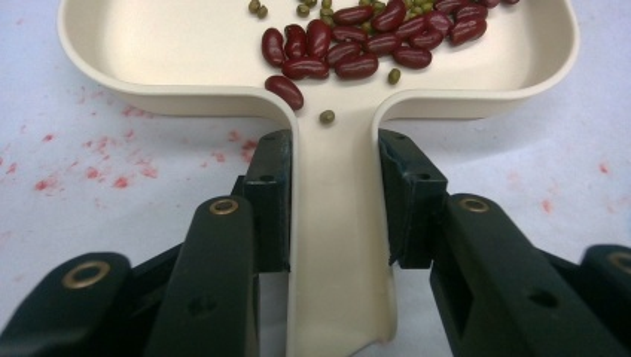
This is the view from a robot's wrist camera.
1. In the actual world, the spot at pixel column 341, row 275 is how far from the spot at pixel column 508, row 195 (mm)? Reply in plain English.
Roughly 67 millimetres in a straight line.
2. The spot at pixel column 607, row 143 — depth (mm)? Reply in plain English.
Roughly 123 millimetres.
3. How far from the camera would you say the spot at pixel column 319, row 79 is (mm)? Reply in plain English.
Maybe 112 millimetres.
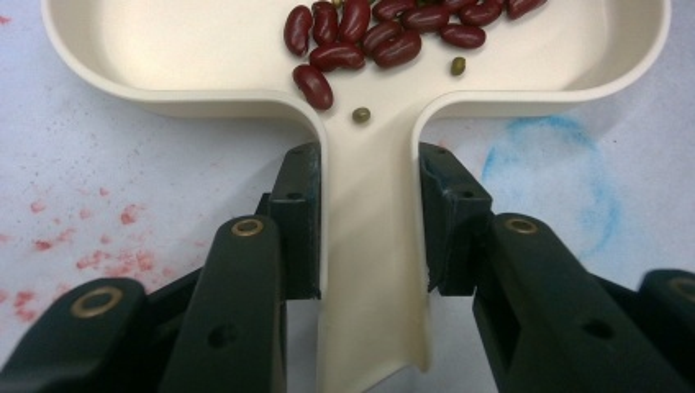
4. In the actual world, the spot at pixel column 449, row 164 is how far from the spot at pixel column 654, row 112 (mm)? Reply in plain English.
Roughly 88 millimetres in a straight line.
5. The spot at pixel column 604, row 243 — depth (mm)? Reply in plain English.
Roughly 111 millimetres.
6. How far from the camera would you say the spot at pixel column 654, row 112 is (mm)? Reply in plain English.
Maybe 119 millimetres.
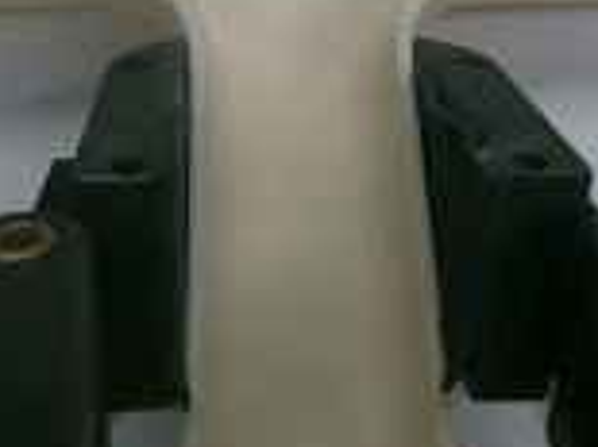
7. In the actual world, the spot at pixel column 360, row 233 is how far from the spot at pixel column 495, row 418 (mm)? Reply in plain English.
Roughly 27 millimetres in a straight line.
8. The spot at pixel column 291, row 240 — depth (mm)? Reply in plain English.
Roughly 101 millimetres.
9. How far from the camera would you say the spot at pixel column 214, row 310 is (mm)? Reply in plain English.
Maybe 100 millimetres.
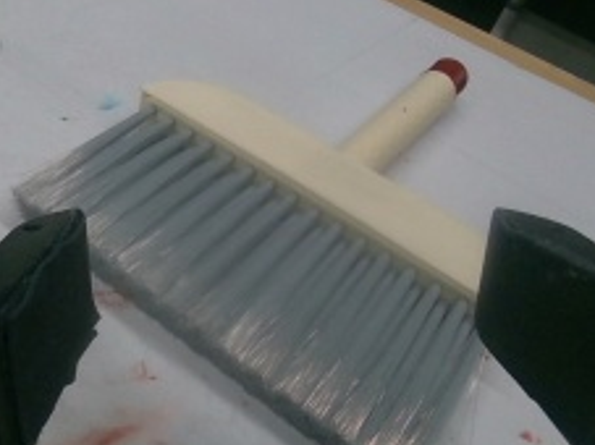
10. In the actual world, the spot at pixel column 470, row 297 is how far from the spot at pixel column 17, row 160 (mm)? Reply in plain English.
Roughly 167 millimetres in a straight line.
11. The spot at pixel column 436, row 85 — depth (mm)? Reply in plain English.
Roughly 298 millimetres.
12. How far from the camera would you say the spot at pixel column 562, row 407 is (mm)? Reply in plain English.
Maybe 83 millimetres.
